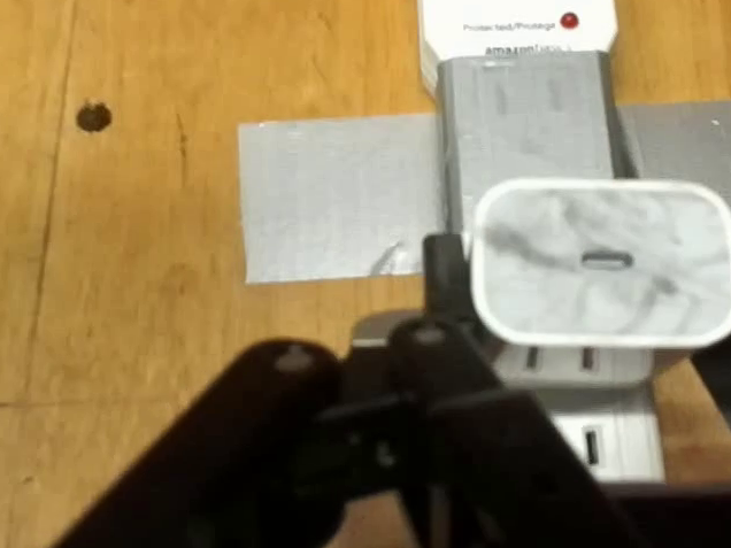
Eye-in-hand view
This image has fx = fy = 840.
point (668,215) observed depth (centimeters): 13.8
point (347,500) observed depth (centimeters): 12.1
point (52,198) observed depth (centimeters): 23.7
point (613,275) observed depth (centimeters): 13.6
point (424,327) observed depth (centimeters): 12.5
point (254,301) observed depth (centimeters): 22.4
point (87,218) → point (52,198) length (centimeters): 1.2
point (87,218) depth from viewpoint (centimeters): 23.5
